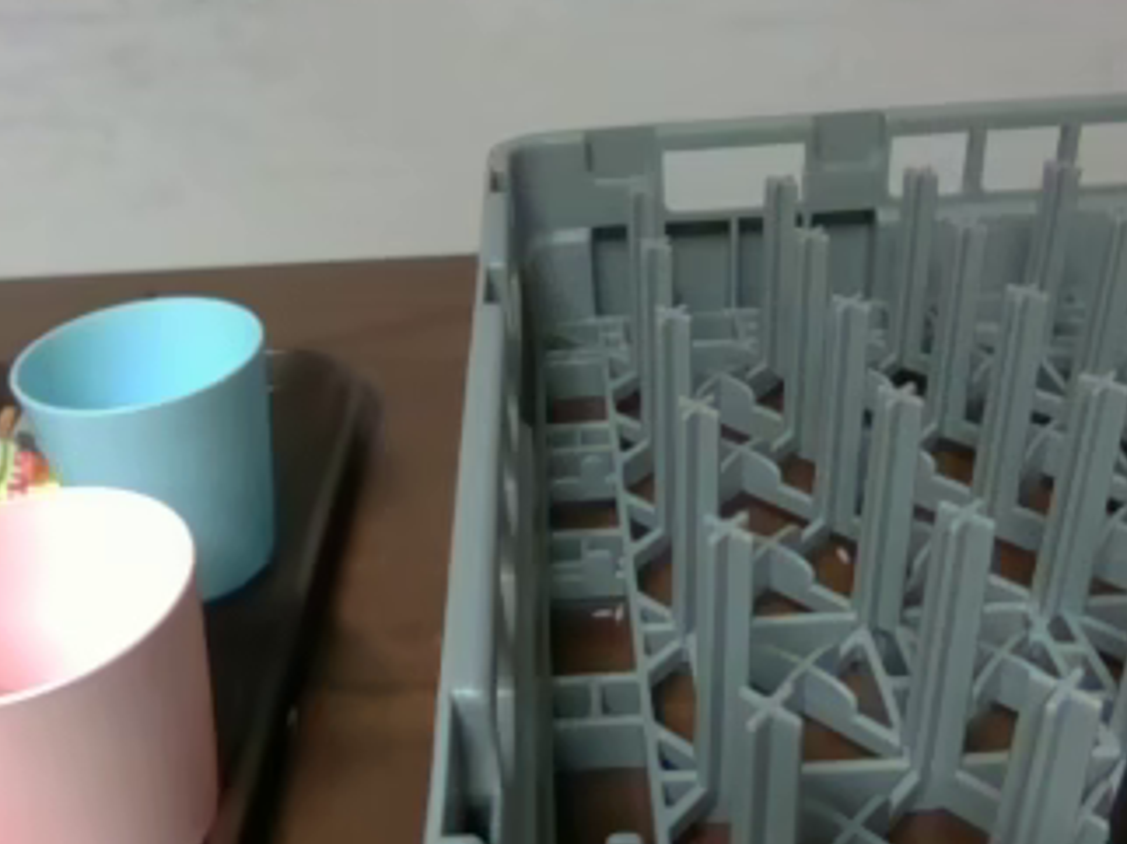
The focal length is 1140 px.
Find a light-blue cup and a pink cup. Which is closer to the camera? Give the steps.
Light-blue cup: at (169, 422), depth ≈ 32.9 cm
Pink cup: at (19, 635), depth ≈ 29.1 cm
Depths: 29.1 < 32.9
Closer: pink cup
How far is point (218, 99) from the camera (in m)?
0.59
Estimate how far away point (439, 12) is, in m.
0.56
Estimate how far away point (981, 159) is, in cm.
47.4
